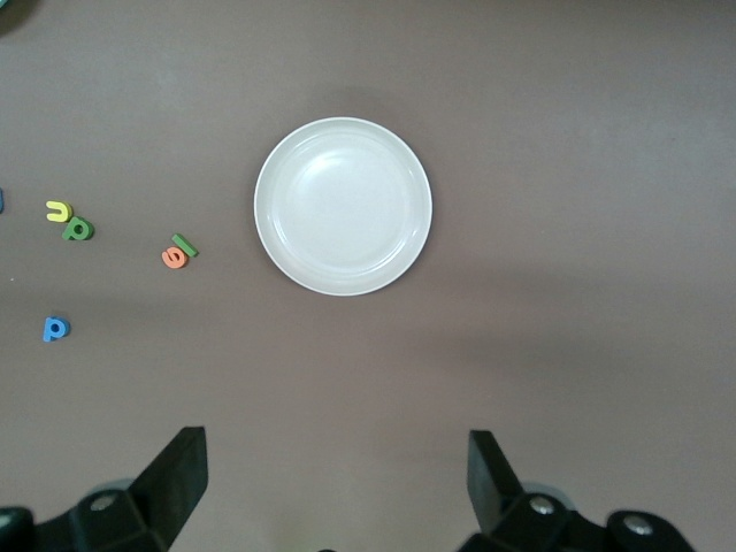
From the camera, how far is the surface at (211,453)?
599 millimetres.
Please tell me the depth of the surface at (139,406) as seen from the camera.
582 millimetres.
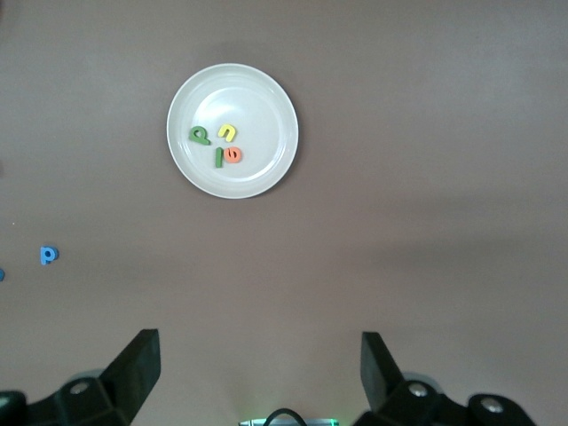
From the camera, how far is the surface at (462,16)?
491 millimetres.
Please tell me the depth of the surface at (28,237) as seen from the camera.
591 millimetres.
